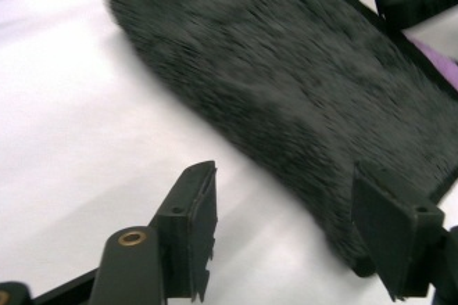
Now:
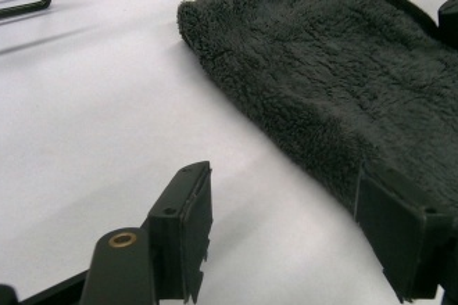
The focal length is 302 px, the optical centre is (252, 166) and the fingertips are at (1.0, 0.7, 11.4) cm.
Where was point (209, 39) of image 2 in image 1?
[138, 27]
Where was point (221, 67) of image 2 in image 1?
[155, 56]
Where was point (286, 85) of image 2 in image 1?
[225, 71]
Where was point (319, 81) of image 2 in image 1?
[262, 65]
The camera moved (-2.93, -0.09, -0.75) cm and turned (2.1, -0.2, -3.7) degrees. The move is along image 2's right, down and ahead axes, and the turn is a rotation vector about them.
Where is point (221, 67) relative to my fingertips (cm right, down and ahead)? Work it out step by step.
In image 1: (155, 56)
Lens distortion: small
Without the rotation = (155, 56) rotated by (-2.1, 0.2, 3.7) degrees = (164, 63)
Disparity in x = 164 - 221 = -57 px
Pixels from centre = 164 - 252 = -88 px
Depth = (focal length * move right - pixels from centre * move ahead) / disparity = (302 * (-2.93) - (-88) * (-0.75)) / (-57) = (-884.86 - 66) / (-57) = -950.86 / (-57) = 16.7 cm
Right of the camera = (x - centre x) * depth / focal length = (221 - 252) * 16.7 / 302 = -1.7 cm
Down from the camera = (y - centre y) * depth / focal length = (67 - 166) * 16.7 / 302 = -5.5 cm
Offset = (right, down, depth) - fingertips = (-1.7, -5.5, 16.7) - (1.0, 0.7, 11.4) = (-2.7, -6.2, 5.3) cm
Would closing now pinch that exact spot? no
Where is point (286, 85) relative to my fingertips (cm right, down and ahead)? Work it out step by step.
In image 1: (225, 71)
Lens distortion: small
Without the rotation = (225, 71) rotated by (-2.1, 0.2, 3.7) degrees = (232, 82)
Disparity in x = 232 - 286 = -54 px
Pixels from centre = 232 - 252 = -20 px
Depth = (focal length * move right - pixels from centre * move ahead) / disparity = (302 * (-2.93) - (-20) * (-0.75)) / (-54) = (-884.86 - 15) / (-54) = -899.86 / (-54) = 16.7 cm
Right of the camera = (x - centre x) * depth / focal length = (286 - 252) * 16.7 / 302 = 1.9 cm
Down from the camera = (y - centre y) * depth / focal length = (85 - 166) * 16.7 / 302 = -4.5 cm
Offset = (right, down, depth) - fingertips = (1.9, -4.5, 16.7) - (1.0, 0.7, 11.4) = (0.9, -5.2, 5.3) cm
Would closing now pinch that exact spot? no
